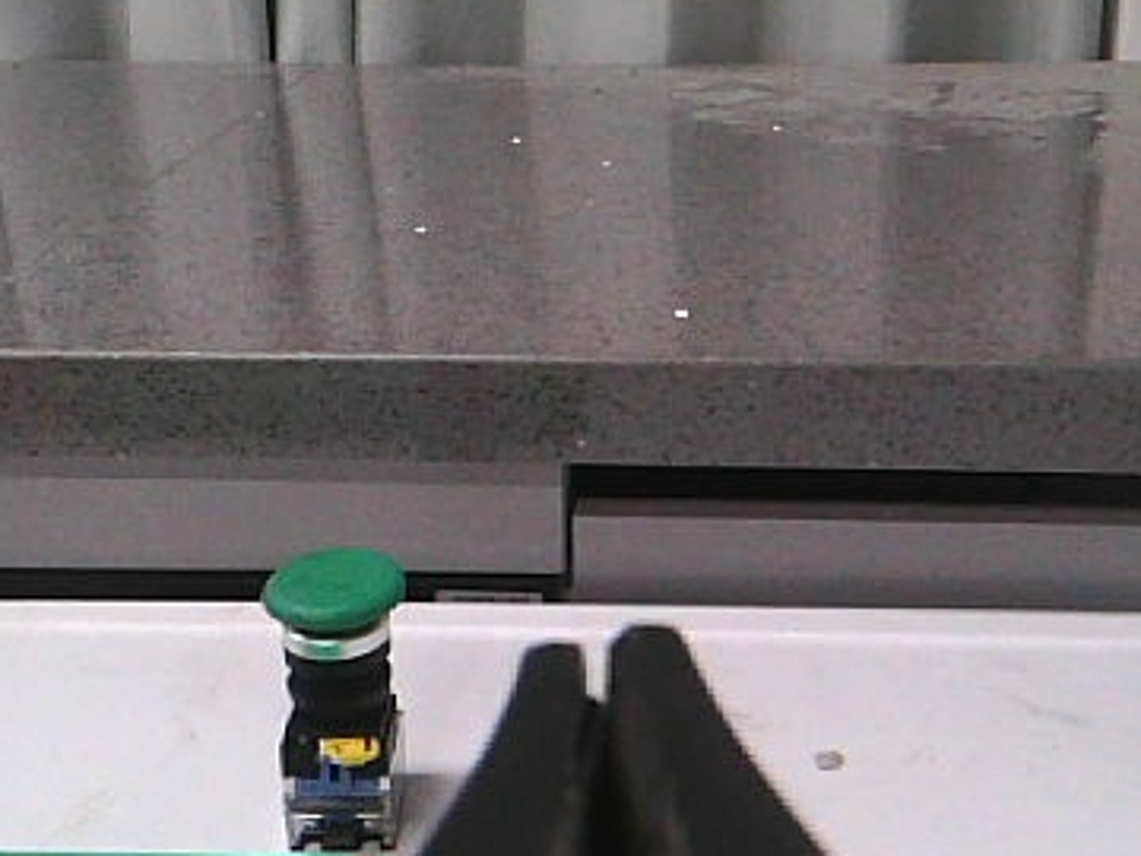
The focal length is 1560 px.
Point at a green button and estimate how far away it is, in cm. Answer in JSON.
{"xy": [331, 588], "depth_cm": 42.9}
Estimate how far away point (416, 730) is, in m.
0.496
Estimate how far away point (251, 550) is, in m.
0.580
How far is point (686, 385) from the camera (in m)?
0.533
